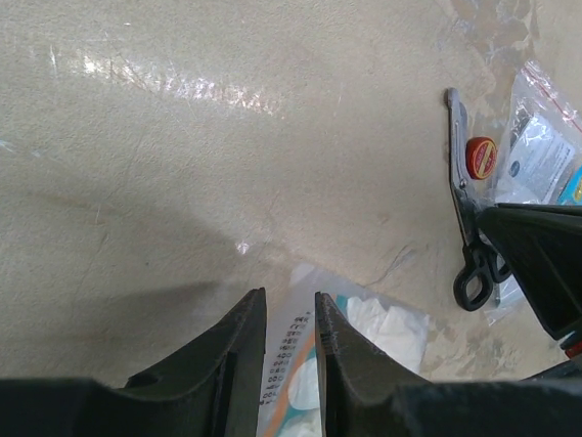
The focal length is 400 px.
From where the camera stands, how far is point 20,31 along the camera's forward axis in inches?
4.61

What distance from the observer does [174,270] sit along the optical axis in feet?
0.501

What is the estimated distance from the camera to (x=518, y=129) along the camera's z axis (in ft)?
0.859

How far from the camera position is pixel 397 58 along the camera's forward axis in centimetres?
19.4

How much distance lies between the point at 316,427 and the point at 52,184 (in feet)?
0.519

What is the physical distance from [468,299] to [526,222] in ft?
0.252

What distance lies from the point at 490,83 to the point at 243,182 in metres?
0.173

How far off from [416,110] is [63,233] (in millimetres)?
170

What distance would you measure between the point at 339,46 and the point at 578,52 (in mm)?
231

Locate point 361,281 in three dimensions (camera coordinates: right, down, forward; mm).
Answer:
(37, 33, 208)

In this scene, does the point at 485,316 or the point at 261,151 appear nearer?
the point at 261,151

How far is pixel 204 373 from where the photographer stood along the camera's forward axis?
0.247 feet

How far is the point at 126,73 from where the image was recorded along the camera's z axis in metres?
0.133

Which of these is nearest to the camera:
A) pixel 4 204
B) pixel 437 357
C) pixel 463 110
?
pixel 4 204

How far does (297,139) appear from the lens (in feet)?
0.563

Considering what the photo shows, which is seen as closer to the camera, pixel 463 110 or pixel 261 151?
pixel 261 151

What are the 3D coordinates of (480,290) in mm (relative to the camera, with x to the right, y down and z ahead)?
(131, 50, 268)

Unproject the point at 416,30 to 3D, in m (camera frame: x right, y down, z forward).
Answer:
(0.063, -0.094, 0.198)

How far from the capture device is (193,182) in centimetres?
15.1

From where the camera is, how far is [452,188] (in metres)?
0.232

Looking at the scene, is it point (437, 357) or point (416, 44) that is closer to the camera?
point (416, 44)

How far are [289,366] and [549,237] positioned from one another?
14.8 centimetres

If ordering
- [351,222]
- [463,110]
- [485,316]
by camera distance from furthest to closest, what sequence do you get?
[485,316], [463,110], [351,222]
